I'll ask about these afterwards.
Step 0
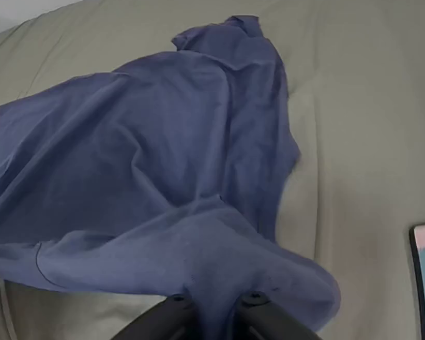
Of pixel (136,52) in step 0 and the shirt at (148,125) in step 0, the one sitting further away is pixel (136,52) in step 0.
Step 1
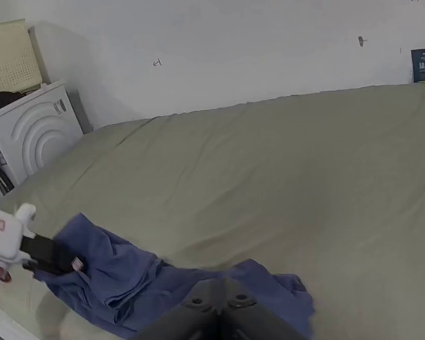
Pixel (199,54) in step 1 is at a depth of 132.6 cm.
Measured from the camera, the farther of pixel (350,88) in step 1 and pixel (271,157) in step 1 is pixel (350,88) in step 1.
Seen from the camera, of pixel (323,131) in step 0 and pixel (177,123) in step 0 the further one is pixel (177,123) in step 0.
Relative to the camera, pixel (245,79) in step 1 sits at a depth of 131.4 cm.
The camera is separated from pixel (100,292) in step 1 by 37.5 cm.
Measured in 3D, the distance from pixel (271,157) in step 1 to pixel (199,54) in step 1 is 81.3 cm.
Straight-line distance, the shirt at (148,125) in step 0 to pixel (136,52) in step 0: 23.0 cm.
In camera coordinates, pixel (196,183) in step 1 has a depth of 72.9 cm.
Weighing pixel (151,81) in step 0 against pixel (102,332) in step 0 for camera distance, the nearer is pixel (102,332) in step 0.
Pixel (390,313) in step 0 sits 22.3 cm from the camera.
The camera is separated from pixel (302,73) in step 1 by 121.0 cm.
